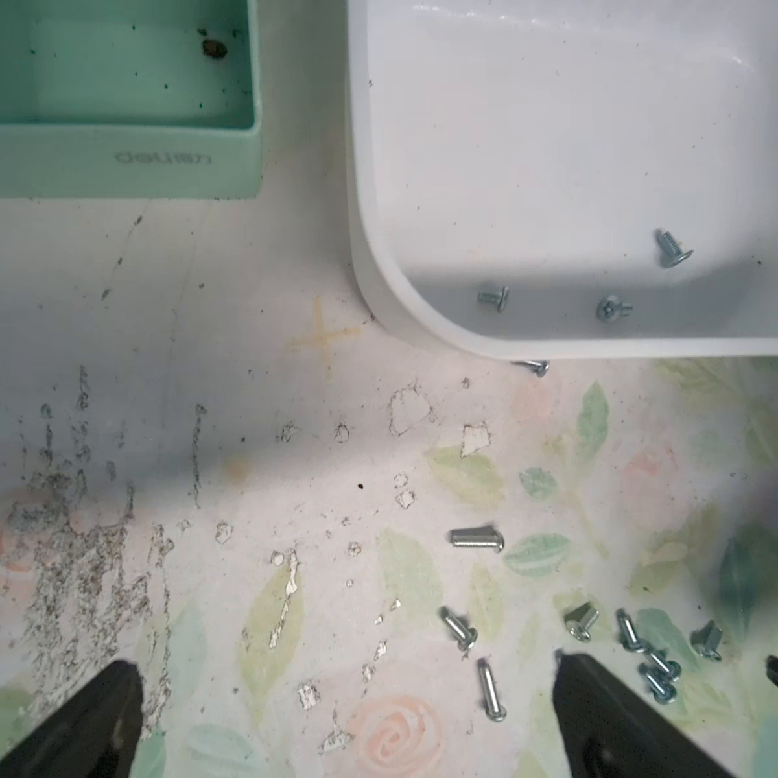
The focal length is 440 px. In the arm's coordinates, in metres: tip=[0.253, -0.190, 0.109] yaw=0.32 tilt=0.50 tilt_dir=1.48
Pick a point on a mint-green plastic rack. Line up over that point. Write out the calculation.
Mint-green plastic rack: pixel (11, 161)
Going straight down, the gripper lands at: (303, 533)
Error right in the picture ≈ -0.099 m
Error up in the picture ≈ 0.129 m
Picture right, in the arm's axes = (cos(yaw), sin(yaw)) = (cos(0.32), sin(0.32)) = (0.949, 0.315)
Picture up, in the arm's axes = (-sin(yaw), cos(yaw)) = (-0.315, 0.949)
Move = error right × picture right + error up × picture up = -0.099 × (0.949, 0.315) + 0.129 × (-0.315, 0.949) = (-0.135, 0.091) m
Target = tip + move = (0.253, -0.190) + (-0.135, 0.091) = (0.118, -0.099) m
Distance to move = √((-0.135)² + 0.091²) = 0.163 m
Already lined up (within 0.02 m)? 0.163 ≥ 0.02, so no
